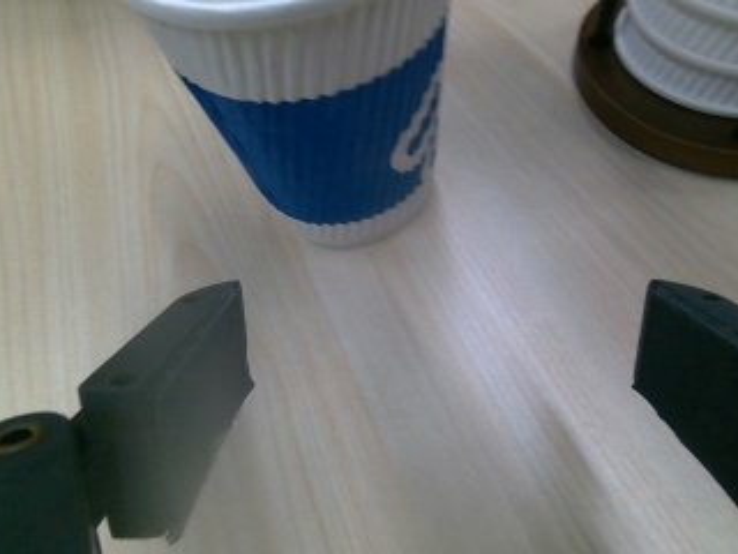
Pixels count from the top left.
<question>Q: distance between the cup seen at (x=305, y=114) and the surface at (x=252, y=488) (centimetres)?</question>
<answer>9.6 centimetres</answer>
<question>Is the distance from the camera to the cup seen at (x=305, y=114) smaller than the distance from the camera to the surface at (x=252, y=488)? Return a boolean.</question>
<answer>true</answer>
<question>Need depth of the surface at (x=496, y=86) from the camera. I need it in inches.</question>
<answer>7.7 inches</answer>
